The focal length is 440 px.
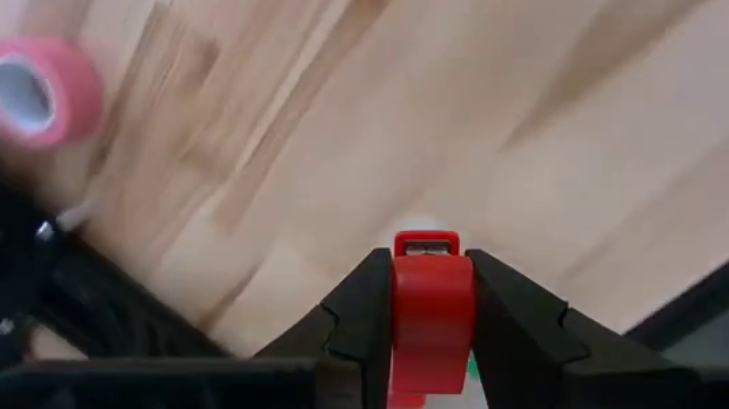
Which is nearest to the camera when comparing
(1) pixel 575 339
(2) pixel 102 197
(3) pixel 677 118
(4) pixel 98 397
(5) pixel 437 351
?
(4) pixel 98 397

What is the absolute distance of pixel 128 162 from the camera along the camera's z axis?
0.938 feet

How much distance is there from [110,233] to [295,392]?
0.33 metres

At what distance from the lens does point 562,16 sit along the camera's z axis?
191mm

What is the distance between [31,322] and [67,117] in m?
0.19

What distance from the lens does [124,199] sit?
0.30 m

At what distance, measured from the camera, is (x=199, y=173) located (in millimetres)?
275

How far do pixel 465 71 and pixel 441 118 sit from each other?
26mm

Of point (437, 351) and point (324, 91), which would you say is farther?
point (324, 91)

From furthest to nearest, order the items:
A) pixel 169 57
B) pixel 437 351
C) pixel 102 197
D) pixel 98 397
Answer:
1. pixel 102 197
2. pixel 169 57
3. pixel 437 351
4. pixel 98 397

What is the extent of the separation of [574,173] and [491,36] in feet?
0.26

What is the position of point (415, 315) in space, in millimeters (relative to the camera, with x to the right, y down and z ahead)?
(11, 23, 91)

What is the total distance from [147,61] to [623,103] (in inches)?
9.97

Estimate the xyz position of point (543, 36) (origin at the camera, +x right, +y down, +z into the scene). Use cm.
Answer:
(8.2, -7.7, 19.6)

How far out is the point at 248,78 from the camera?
0.795 ft

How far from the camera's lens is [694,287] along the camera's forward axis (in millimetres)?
221

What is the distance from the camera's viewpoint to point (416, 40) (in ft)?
0.69

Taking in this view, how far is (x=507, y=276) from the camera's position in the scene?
84 millimetres

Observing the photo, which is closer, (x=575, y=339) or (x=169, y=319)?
(x=575, y=339)

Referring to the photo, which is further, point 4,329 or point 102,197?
point 4,329

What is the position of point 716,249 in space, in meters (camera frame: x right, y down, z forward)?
(0.176, 0.023, 0.211)

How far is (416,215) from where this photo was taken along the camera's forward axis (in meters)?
0.25

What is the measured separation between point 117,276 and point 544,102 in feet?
0.99
